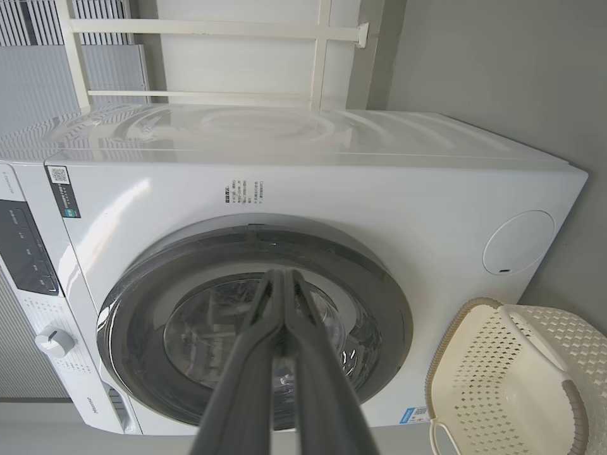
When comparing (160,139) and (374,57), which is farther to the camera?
(374,57)

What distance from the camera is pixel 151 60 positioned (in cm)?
87.2

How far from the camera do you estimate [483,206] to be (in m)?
0.40

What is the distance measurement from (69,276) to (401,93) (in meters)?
0.89

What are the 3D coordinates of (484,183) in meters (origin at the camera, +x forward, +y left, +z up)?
(0.378, -0.209, 0.051)

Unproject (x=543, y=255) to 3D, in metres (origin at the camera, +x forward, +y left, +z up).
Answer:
(0.453, -0.329, -0.039)

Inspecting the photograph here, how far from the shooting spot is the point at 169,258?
337mm

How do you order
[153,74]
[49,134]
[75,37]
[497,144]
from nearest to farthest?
1. [49,134]
2. [497,144]
3. [75,37]
4. [153,74]

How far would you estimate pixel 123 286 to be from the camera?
353mm

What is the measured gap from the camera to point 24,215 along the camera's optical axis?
0.33 metres

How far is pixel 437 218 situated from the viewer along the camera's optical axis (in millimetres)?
398

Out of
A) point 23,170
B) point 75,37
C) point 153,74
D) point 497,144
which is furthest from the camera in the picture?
point 153,74

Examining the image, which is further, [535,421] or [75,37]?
[75,37]

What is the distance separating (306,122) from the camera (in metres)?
0.52

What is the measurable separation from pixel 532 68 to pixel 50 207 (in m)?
0.69

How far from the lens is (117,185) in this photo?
324 mm

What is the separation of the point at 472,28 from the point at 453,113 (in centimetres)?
16.0

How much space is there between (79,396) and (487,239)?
707 millimetres

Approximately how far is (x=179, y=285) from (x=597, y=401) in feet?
1.48

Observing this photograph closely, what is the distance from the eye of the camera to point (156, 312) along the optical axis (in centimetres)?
40.4

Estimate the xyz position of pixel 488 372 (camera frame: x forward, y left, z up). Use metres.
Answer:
(0.550, -0.312, -0.246)

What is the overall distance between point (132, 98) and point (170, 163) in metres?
0.75

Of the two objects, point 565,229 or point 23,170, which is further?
point 565,229
